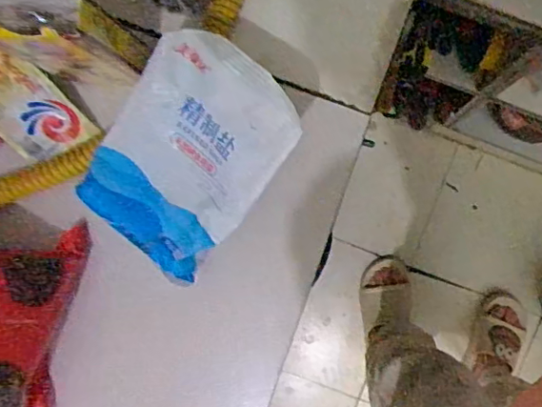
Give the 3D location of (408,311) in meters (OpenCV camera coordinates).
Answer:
(0.284, 0.224, 1.113)

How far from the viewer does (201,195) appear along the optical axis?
0.394m

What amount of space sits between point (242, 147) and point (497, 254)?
2.937ft

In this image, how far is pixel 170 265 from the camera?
0.396 m

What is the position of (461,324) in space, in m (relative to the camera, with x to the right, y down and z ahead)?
(0.399, 0.254, 1.108)

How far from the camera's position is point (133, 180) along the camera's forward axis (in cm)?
40.7

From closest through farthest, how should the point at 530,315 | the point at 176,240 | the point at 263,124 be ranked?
the point at 263,124
the point at 176,240
the point at 530,315

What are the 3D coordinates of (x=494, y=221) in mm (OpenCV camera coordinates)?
(469, 37, 1105)

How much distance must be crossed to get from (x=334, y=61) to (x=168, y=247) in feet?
0.595

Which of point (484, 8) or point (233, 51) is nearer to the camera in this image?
point (233, 51)

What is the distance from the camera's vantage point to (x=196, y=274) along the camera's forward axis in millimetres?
404

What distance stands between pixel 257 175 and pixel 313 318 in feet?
2.649

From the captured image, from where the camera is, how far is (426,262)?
111.9 centimetres

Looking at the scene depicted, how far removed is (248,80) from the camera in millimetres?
362

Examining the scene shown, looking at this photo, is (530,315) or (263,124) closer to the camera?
(263,124)

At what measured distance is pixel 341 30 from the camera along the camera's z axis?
41.6 centimetres

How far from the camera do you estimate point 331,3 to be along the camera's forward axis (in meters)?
0.417

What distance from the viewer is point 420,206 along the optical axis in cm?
111.5

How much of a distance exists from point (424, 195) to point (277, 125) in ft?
2.694

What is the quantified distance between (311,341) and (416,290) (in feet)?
0.796

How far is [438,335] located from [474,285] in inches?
5.10

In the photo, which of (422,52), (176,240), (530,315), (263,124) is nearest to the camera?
(263,124)

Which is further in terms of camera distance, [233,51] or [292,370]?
[292,370]
